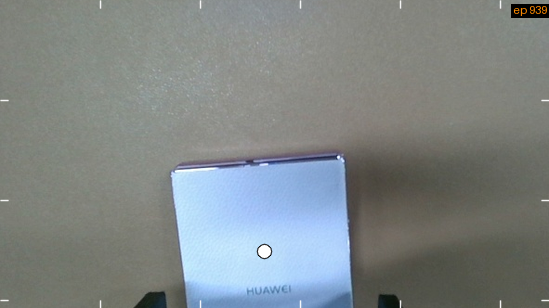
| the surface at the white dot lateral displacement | Left by 0.4 cm. |
